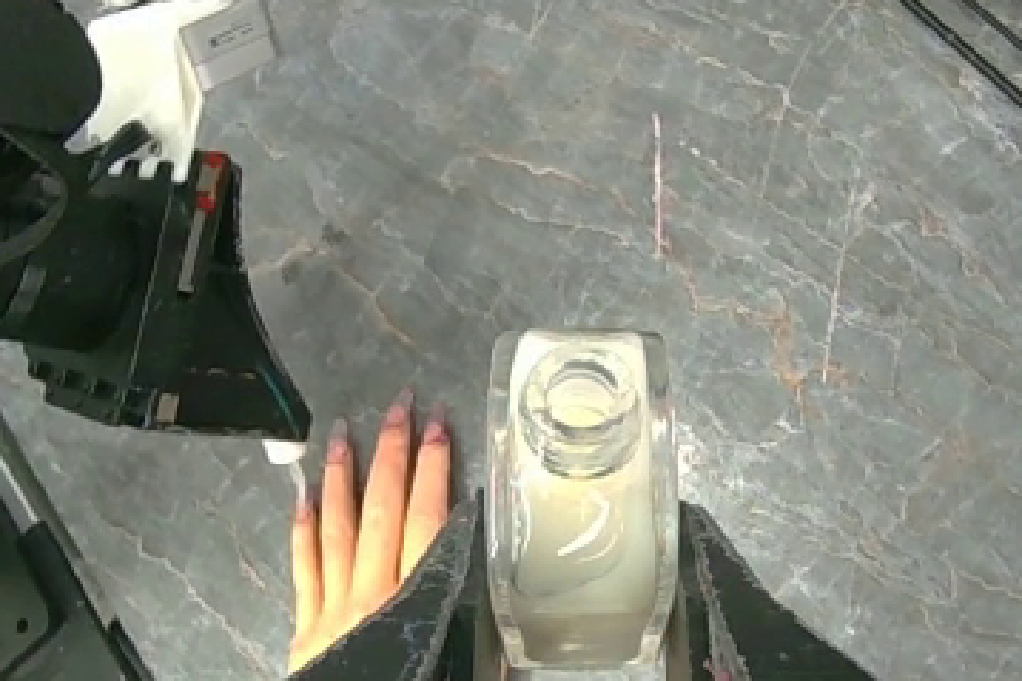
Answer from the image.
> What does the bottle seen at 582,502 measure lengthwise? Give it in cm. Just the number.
3.9
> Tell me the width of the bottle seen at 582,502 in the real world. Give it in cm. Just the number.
2.1
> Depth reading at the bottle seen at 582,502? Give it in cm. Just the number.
12.4
